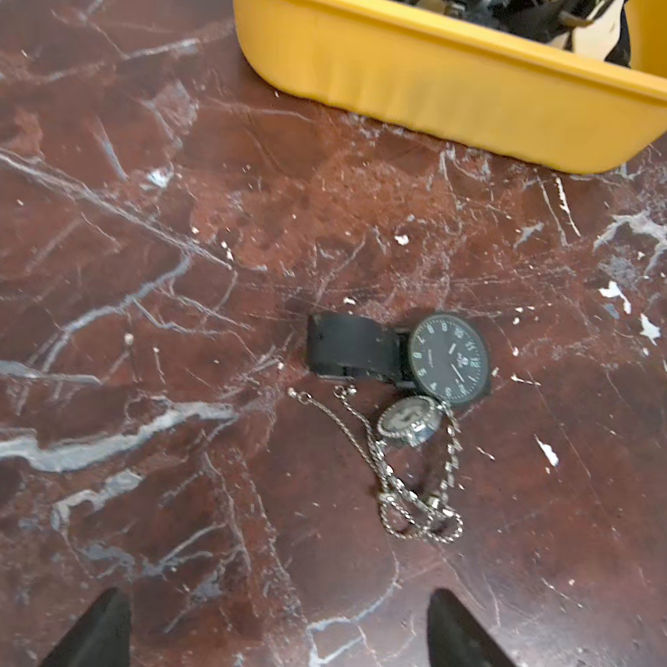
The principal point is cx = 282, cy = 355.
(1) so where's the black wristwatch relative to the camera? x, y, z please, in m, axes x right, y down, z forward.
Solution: (0.065, 0.000, 0.198)
